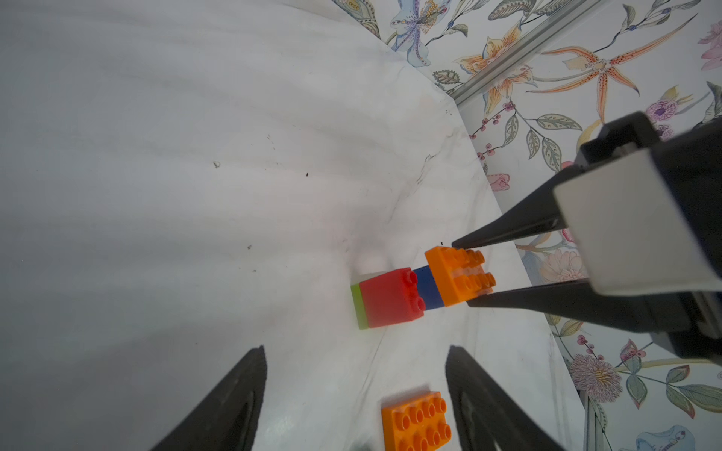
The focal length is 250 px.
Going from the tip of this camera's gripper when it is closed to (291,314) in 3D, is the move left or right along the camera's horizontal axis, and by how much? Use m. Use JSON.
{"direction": "left", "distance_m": 0.041}

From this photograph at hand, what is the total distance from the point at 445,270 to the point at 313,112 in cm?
18.6

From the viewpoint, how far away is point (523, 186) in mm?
633

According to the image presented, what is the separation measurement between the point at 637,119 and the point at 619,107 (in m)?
0.611

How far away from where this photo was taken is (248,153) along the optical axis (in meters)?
0.175

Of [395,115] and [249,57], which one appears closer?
[249,57]

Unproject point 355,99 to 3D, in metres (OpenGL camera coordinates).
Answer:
(-0.002, 0.137, -0.308)

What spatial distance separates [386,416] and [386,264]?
0.108 metres

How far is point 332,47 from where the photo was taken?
0.313 meters

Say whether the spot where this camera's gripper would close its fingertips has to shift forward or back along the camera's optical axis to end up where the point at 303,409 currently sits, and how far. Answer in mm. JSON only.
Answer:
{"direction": "forward", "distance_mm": 46}

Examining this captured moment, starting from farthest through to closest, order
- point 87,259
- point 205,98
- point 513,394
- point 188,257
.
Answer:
point 513,394
point 205,98
point 188,257
point 87,259

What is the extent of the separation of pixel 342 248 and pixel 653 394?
2.353 feet

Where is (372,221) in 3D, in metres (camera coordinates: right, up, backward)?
(0.014, -0.002, -0.244)

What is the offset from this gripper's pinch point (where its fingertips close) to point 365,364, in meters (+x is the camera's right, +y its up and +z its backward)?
(0.006, -0.046, -0.085)

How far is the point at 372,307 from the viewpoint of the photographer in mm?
181

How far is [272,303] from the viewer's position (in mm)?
150

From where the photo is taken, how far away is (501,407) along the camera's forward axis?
65 millimetres

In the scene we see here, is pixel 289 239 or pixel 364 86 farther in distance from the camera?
pixel 364 86

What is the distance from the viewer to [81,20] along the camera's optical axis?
0.438 ft

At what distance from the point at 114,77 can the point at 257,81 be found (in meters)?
0.093

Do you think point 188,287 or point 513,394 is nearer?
point 188,287

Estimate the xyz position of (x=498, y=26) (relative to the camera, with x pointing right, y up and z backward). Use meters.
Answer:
(0.308, 0.396, -0.554)

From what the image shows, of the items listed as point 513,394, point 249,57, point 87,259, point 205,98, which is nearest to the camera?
point 87,259

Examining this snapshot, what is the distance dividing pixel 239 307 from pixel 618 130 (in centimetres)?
20.0

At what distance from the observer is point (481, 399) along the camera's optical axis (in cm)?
7.2

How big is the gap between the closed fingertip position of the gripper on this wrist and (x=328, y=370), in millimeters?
77

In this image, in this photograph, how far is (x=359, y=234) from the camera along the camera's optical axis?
0.738 ft
